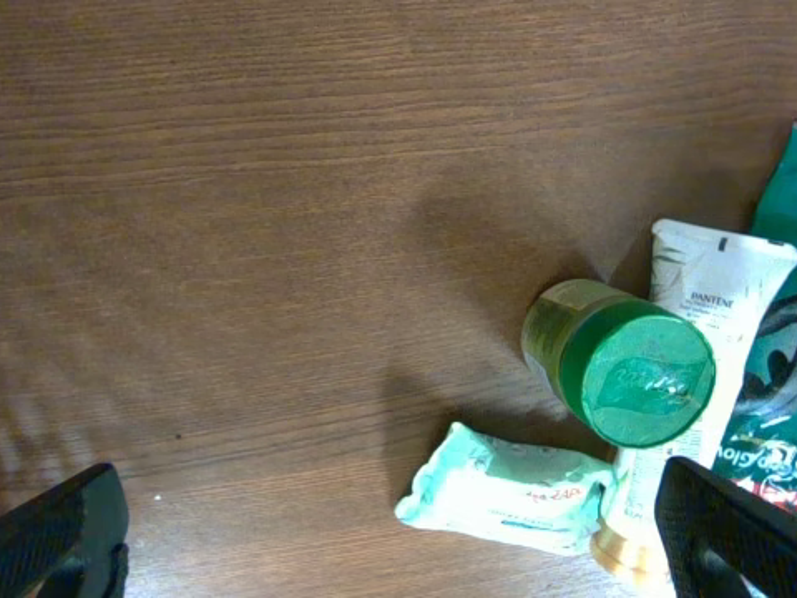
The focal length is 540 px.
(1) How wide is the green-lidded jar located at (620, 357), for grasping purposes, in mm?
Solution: Approximately 62 millimetres.
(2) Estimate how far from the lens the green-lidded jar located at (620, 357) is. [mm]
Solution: I'd estimate 240 millimetres.
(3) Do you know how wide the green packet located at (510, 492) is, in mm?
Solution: 57 millimetres or so.
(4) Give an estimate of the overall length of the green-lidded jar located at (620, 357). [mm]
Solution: I'd say 100 millimetres.
